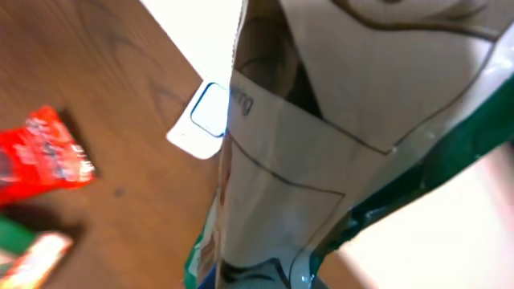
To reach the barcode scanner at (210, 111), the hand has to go left.
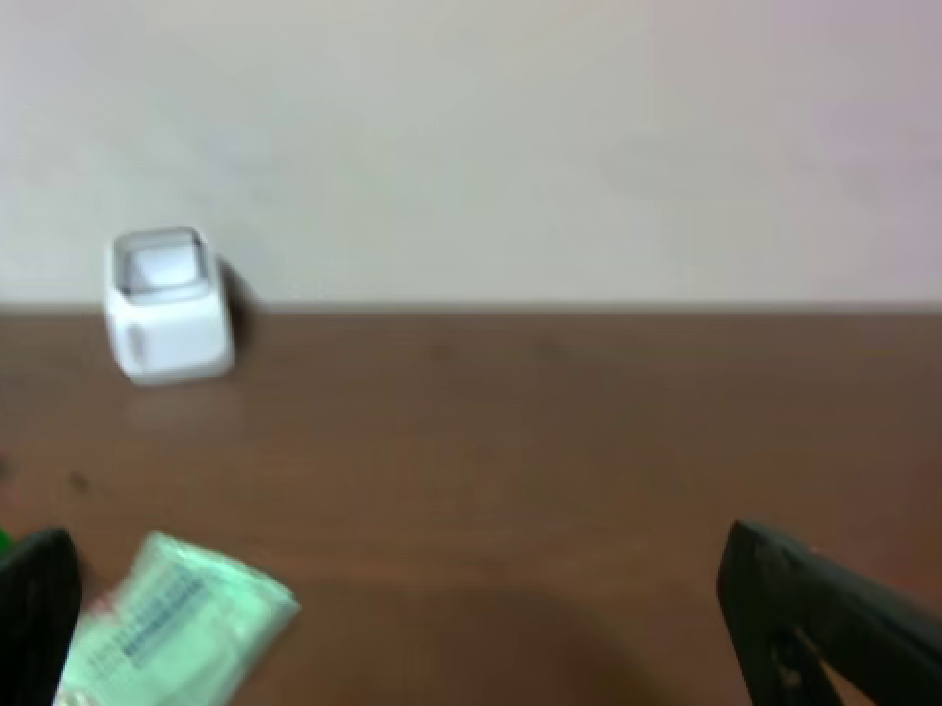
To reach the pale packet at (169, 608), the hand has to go left.
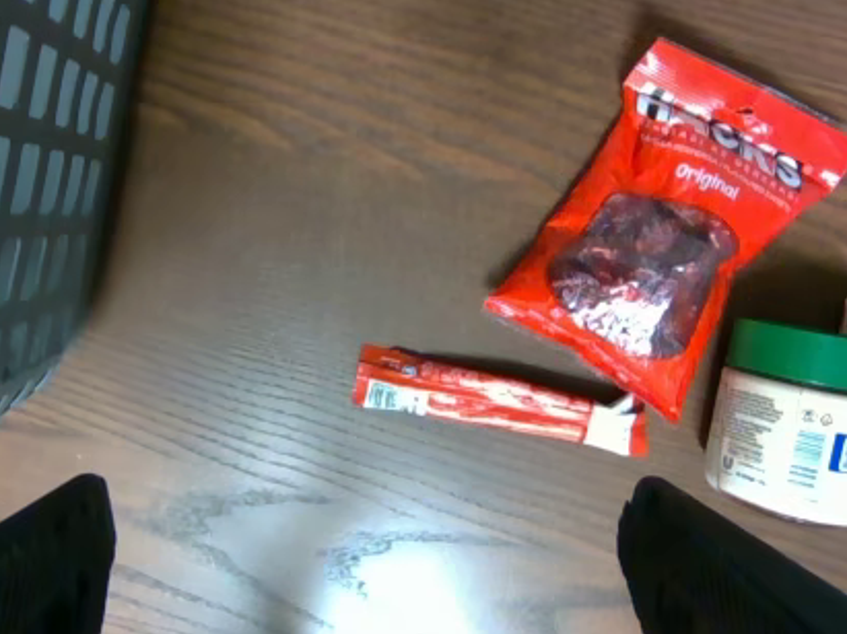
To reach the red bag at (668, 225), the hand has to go right.
